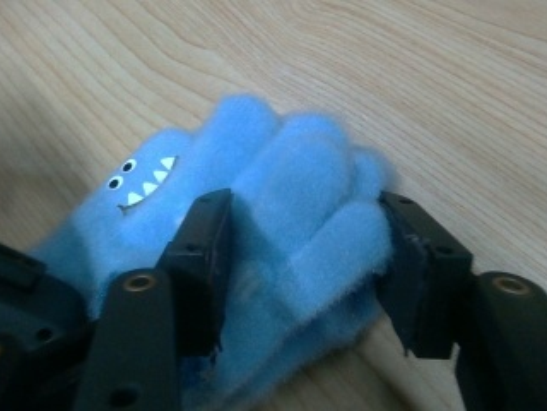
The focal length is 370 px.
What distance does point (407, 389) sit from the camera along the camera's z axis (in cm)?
9.7

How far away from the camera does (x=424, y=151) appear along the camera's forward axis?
0.401 ft

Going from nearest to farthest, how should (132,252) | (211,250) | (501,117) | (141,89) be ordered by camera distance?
(211,250) → (132,252) → (501,117) → (141,89)

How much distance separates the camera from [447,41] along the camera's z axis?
5.44 inches

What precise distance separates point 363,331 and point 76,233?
82 millimetres

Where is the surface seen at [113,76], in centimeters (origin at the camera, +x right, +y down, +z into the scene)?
(-6.6, -5.3, 15.1)

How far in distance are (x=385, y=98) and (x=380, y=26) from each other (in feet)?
0.112

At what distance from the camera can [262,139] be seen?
9.7 cm

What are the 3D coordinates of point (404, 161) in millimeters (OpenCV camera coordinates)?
(42, -14, 122)

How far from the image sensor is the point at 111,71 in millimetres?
152

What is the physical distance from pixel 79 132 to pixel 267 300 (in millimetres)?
108

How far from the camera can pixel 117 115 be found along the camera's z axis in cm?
14.2

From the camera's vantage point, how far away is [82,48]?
0.521 ft

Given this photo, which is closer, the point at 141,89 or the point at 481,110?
the point at 481,110

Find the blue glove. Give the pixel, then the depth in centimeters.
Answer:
(245, 213), 8.5 centimeters

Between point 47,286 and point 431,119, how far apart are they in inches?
4.85

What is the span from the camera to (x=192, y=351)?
67 millimetres

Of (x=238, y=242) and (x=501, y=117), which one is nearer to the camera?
(x=238, y=242)
